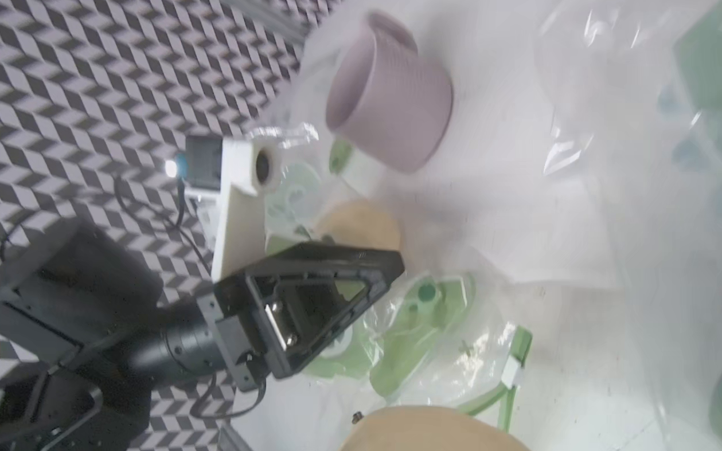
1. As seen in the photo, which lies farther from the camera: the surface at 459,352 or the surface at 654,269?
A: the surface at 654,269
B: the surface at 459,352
B: the surface at 459,352
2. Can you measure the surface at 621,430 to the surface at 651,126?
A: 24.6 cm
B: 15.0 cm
B: 15.0 cm
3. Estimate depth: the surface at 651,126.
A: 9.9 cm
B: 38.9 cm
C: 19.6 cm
C: 19.6 cm
